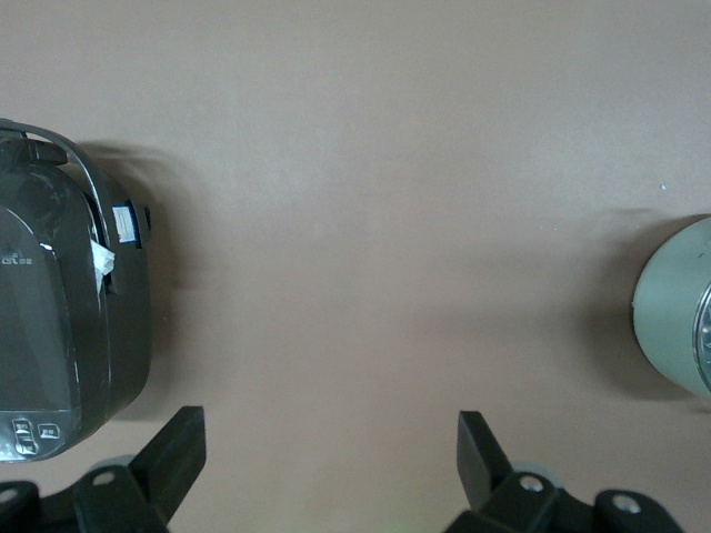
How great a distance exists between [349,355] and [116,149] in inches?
17.53

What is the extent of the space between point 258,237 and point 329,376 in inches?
9.05

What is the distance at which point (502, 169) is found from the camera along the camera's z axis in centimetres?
58.4

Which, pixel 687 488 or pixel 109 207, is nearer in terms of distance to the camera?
pixel 109 207

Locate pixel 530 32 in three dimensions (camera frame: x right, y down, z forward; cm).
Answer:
(22.4, -31.2, 55.8)

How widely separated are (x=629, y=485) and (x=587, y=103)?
21.89 inches

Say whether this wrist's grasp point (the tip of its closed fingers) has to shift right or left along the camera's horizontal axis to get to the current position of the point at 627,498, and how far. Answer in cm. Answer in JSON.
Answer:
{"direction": "right", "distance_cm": 7.1}

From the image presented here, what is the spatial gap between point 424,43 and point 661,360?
0.513m

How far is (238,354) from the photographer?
2.105 ft

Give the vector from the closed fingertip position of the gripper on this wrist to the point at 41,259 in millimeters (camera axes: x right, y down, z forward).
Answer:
(-321, -75, 282)

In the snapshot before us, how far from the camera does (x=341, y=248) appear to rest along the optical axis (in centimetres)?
61.0

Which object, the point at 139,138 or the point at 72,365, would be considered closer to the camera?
the point at 72,365

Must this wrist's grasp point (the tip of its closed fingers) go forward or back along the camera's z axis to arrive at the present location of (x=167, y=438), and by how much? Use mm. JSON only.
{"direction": "back", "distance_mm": 40}

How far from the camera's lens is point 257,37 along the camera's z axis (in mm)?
575

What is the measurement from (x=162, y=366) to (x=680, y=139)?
0.798 metres

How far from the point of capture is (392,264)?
609 millimetres

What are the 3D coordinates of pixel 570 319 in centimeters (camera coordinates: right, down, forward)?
(30.1, 6.8, 60.9)

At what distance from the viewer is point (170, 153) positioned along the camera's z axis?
0.603 metres

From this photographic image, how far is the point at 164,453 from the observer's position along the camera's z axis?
12.1cm

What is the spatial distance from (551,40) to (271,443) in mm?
693

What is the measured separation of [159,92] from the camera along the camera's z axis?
0.592 metres

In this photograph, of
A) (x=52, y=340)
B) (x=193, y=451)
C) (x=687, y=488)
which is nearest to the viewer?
(x=193, y=451)

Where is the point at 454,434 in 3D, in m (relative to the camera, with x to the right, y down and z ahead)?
(0.143, 0.244, 0.641)

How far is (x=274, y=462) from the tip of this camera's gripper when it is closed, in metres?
0.564

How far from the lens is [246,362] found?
643 mm

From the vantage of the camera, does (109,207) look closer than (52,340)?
No

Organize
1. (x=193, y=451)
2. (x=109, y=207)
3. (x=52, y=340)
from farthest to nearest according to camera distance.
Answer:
(x=109, y=207)
(x=52, y=340)
(x=193, y=451)
